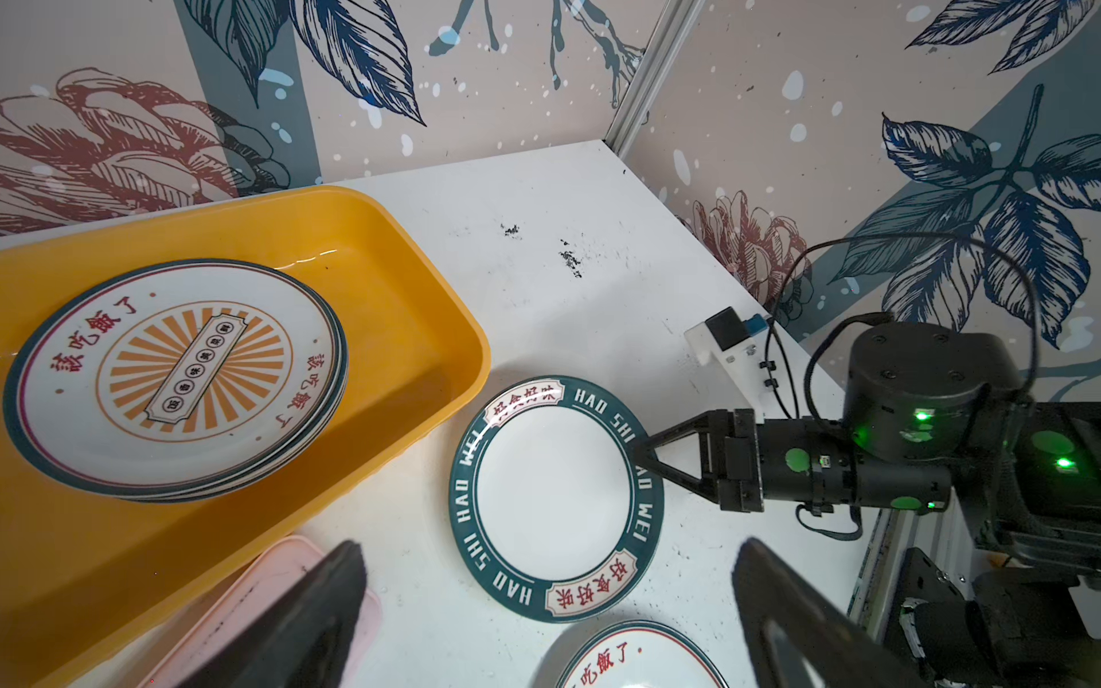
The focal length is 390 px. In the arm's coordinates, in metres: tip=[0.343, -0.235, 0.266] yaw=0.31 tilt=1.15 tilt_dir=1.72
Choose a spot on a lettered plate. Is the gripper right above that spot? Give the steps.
Lettered plate: pixel (178, 378)
Going straight down, the gripper lands at: (432, 627)
Gap right in the picture ≈ -0.205 m
Gap up in the picture ≈ 0.133 m
Picture right, in the arm's axes = (cos(yaw), sin(yaw)) = (cos(0.31), sin(0.31)) = (0.952, 0.305)
Picture up, in the arm's axes = (-sin(yaw), cos(yaw)) = (-0.305, 0.952)
Move = gap right · picture right + gap up · picture up = -0.205 · (0.952, 0.305) + 0.133 · (-0.305, 0.952) = (-0.236, 0.064) m
Target = tip + move = (0.343, -0.235) + (-0.236, 0.064) = (0.107, -0.171) m
Distance to move = √((-0.236)² + 0.064²) = 0.245 m
Lined up (within 0.02 m)? 0.245 ≥ 0.02, so no
